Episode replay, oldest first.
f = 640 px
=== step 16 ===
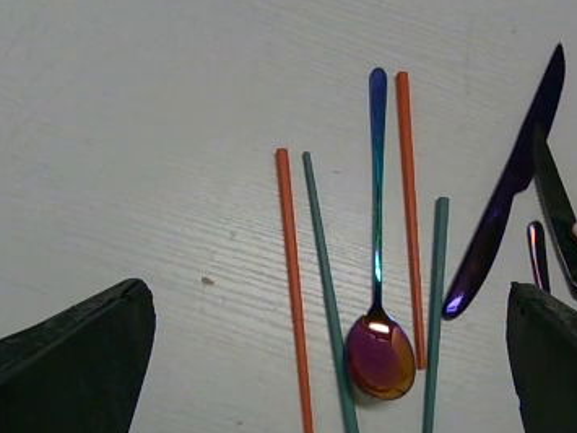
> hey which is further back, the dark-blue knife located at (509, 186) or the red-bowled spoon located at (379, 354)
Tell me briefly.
The dark-blue knife is further.
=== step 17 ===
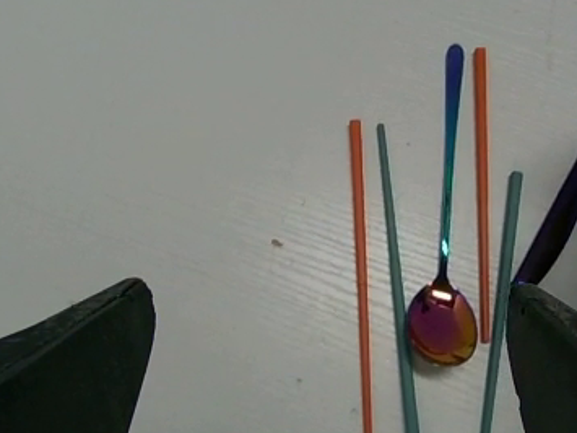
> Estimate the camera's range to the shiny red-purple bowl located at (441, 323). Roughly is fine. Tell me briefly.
The shiny red-purple bowl located at (441, 323) sits about 34 cm away.
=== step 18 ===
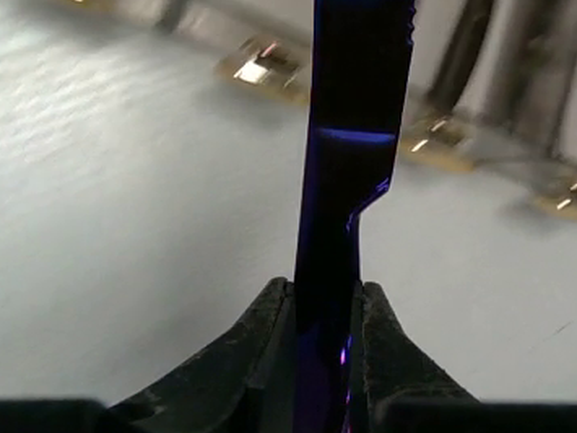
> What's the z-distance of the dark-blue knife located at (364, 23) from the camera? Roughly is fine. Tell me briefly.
About 12 cm.
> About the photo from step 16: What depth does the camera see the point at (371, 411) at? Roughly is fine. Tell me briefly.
I'd say 36 cm.
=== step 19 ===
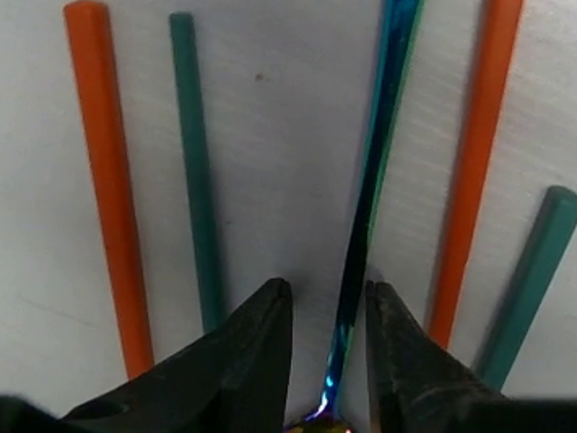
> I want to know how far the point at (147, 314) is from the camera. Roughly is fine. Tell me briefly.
It's about 16 cm away.
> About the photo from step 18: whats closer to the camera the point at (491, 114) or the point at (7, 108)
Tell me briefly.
The nearer one is the point at (7, 108).
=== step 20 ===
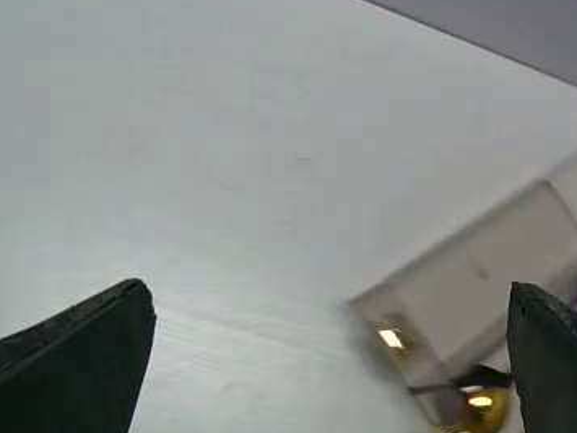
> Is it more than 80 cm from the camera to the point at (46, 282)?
no
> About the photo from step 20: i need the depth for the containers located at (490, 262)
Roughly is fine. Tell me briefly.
50 cm or so.
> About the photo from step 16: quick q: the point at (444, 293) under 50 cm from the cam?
yes
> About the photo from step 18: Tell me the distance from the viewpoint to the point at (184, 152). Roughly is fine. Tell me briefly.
I'd say 28 cm.
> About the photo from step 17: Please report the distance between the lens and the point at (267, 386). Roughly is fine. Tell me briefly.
Somewhere near 35 cm.
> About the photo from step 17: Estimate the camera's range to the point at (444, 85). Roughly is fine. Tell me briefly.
Around 40 cm.
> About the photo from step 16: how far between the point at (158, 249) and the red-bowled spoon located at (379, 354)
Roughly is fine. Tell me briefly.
Straight line: 14 cm.
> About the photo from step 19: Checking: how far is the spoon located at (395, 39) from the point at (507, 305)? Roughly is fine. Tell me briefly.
About 7 cm.
